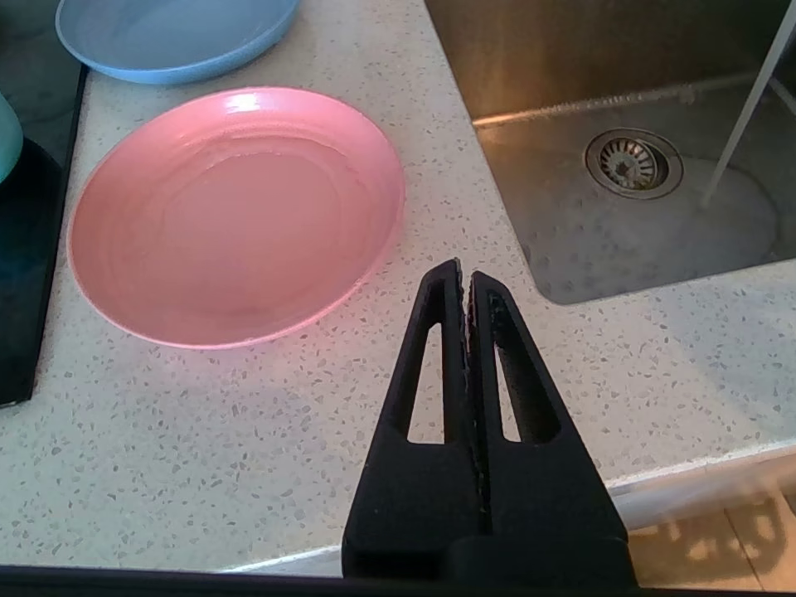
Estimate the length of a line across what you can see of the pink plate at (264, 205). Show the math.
Real size ≈ 20.9 cm
Opposite edges: (79, 286), (393, 150)
Apparent size = √((393 − 79)² + (286 − 150)²) = 342 px
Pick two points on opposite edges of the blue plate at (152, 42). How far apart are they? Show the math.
Real size ≈ 17.4 cm
Opposite edges: (61, 42), (277, 42)
Apparent size = 277 − 61 = 216 px
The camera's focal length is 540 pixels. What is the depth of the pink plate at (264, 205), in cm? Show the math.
Distance = focal length × real size ÷ apparent size = 540 × 20.9 ÷ 342 = 33.0 cm
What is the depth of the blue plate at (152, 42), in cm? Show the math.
Distance = focal length × real size ÷ apparent size = 540 × 17.4 ÷ 216 = 43.5 cm
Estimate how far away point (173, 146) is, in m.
0.39
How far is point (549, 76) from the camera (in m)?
0.68
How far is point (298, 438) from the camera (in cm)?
27.7
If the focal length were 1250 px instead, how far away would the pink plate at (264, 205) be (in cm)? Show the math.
Distance = focal length × real size ÷ apparent size = 1250 × 20.9 ÷ 342 = 76.4 cm
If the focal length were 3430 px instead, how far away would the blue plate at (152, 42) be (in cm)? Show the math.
Distance = focal length × real size ÷ apparent size = 3430 × 17.4 ÷ 216 = 276.3 cm
